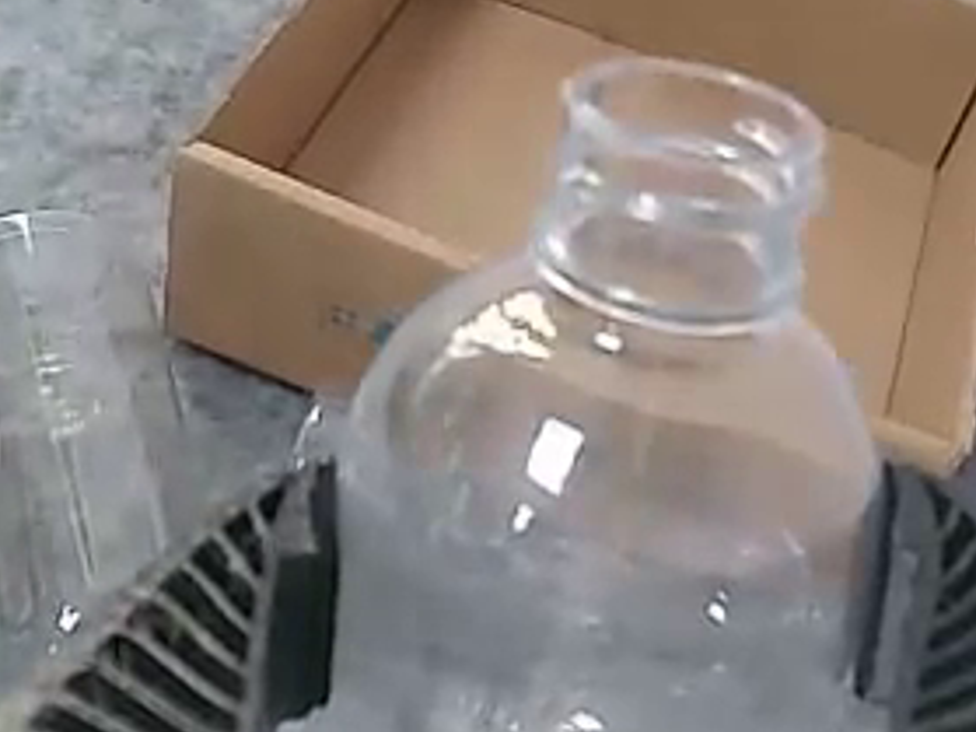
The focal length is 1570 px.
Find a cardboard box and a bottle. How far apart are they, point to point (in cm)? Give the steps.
Cardboard box: at (379, 152), depth: about 39.7 cm
Bottle: at (571, 485), depth: about 12.7 cm
Gap across the image: about 6.6 cm
Depth gap = 39.7 - 12.7 = 27.0 cm
Distance = sqrt(gap across the image^2 + depth gap^2) = sqrt(6.6^2 + 27.0^2) = 27.8 cm
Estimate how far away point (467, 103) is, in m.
0.419
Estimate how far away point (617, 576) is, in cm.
12.8
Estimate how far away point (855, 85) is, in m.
0.430
